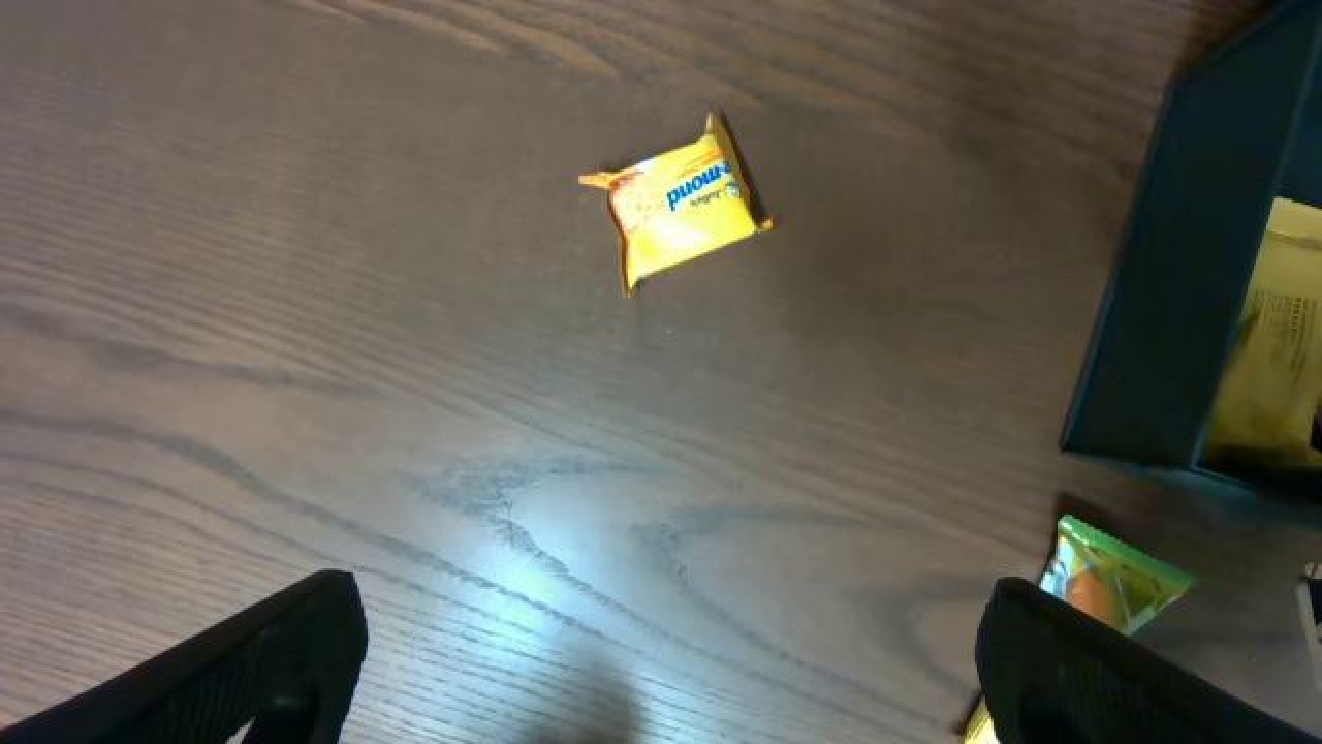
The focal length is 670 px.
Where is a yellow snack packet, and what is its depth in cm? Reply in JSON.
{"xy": [676, 197], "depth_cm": 29.8}
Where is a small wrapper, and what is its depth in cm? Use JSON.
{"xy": [1112, 581], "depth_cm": 28.1}
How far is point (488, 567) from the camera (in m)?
0.327
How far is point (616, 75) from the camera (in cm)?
33.1
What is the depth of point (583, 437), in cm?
32.6
